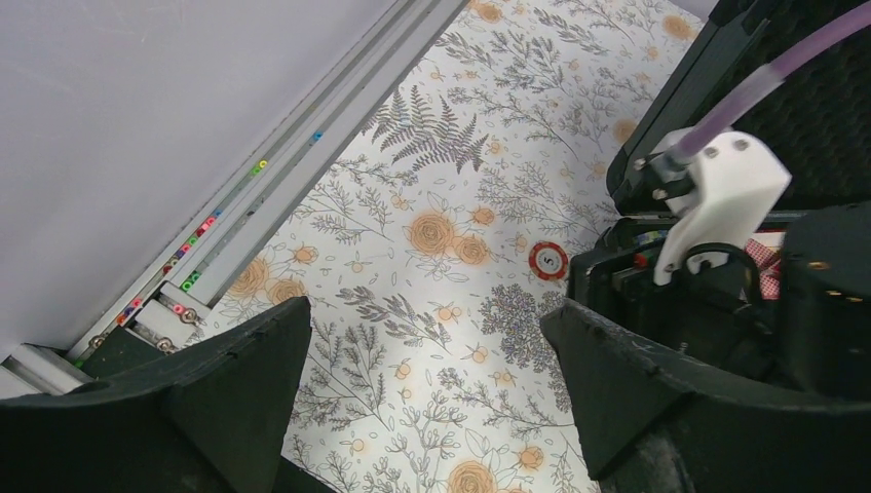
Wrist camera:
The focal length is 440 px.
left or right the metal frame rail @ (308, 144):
Left
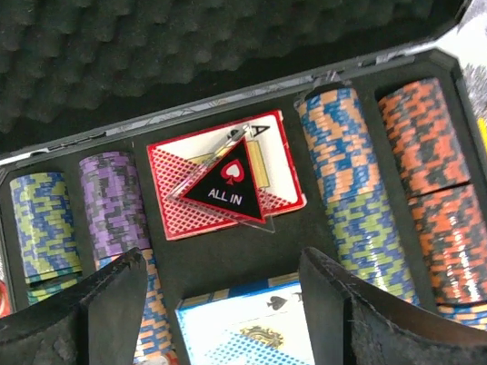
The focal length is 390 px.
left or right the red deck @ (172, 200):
Left
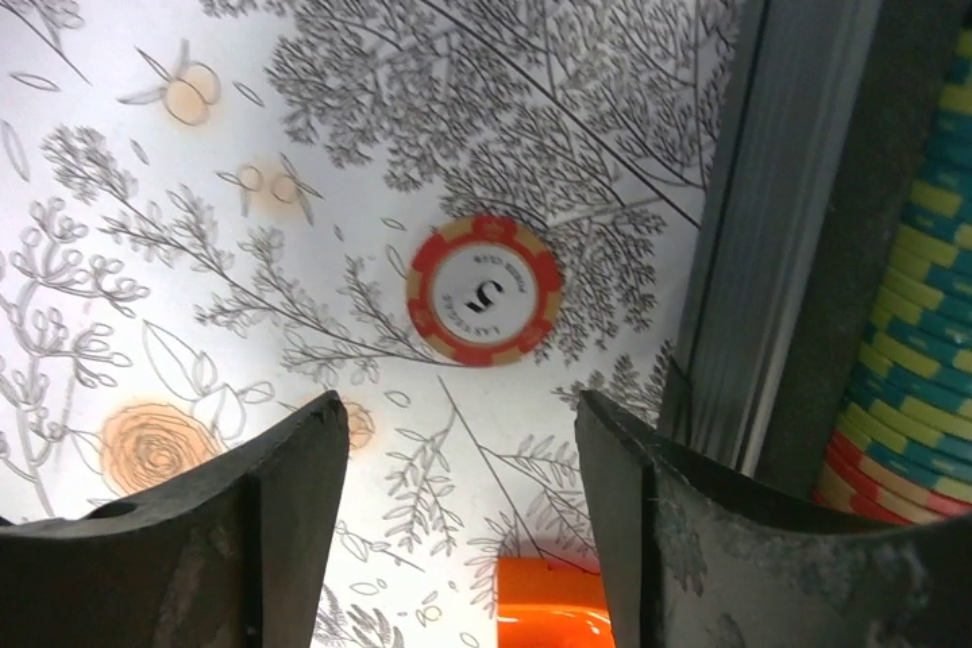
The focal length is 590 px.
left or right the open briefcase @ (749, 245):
Right
